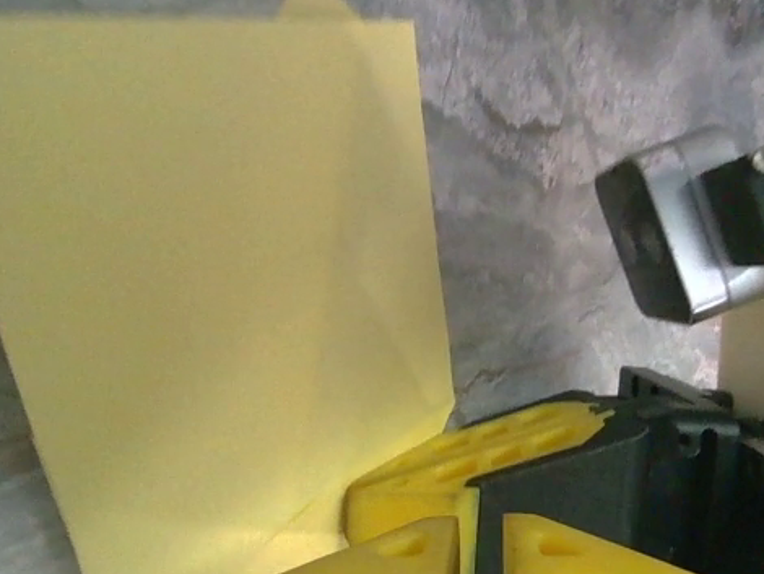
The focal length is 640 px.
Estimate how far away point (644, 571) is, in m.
0.07
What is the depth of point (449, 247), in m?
0.17
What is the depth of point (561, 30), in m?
0.19
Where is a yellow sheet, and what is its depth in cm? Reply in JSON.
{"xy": [192, 199], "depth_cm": 11.2}
